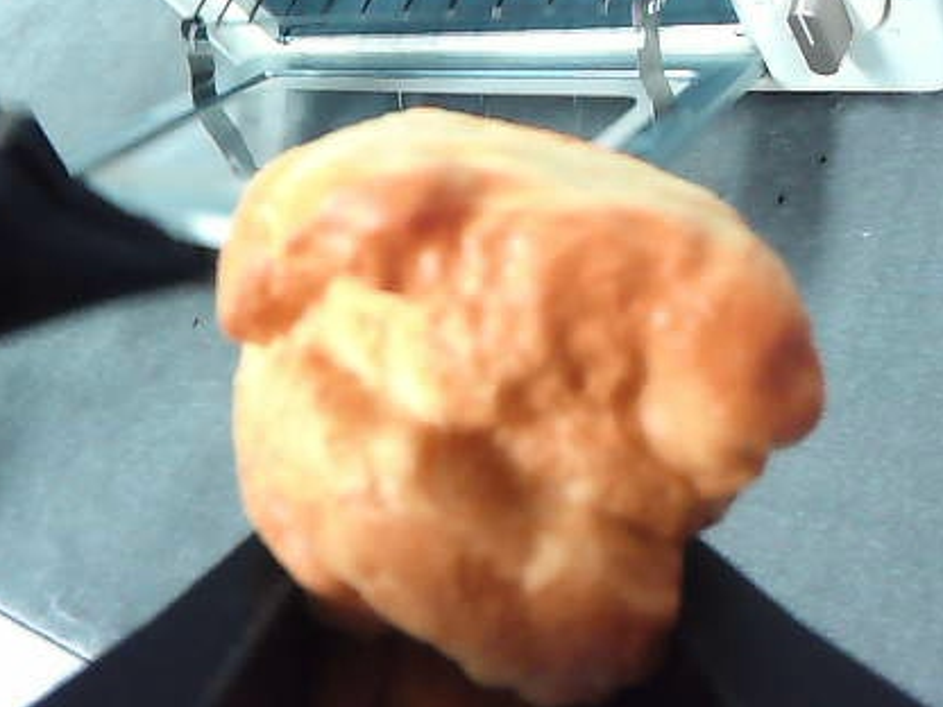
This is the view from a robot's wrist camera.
The real width of the golden-brown bread at (529, 354) is roughly 4.7 cm.
From where the picture was taken, the golden-brown bread at (529, 354) is about 7.8 cm away.
